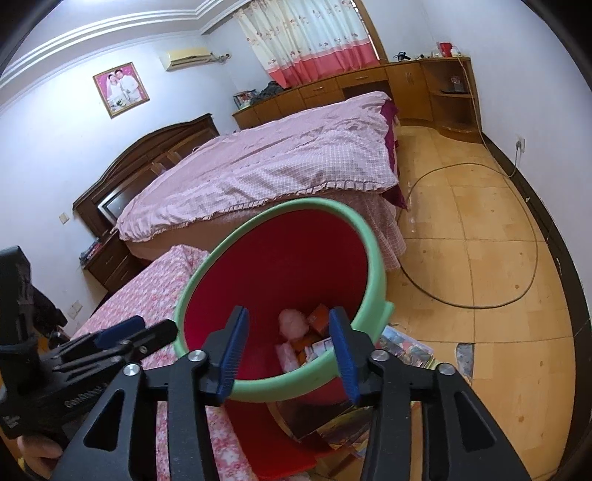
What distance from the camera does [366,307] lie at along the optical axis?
0.541 feet

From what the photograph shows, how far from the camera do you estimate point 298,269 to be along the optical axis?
35.5cm

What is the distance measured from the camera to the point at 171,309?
28.3cm

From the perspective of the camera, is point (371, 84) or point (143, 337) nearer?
point (143, 337)

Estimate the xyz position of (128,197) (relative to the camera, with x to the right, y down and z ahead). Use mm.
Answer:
(-1525, -522, 1701)

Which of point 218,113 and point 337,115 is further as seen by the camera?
point 218,113

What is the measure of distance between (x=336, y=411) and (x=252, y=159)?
3.508 ft

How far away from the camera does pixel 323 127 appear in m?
0.933

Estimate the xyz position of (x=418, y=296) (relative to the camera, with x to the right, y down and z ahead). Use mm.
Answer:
(462, 156, 726)

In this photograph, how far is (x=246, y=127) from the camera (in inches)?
119.17

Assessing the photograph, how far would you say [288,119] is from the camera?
1760 mm

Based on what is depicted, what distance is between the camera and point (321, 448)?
26.7 cm

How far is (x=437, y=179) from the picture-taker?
1.181 metres

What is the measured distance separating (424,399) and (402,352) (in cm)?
32.4

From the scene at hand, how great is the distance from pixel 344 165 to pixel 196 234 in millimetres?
678

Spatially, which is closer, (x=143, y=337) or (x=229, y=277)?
(x=143, y=337)

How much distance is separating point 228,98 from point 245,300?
3.614m
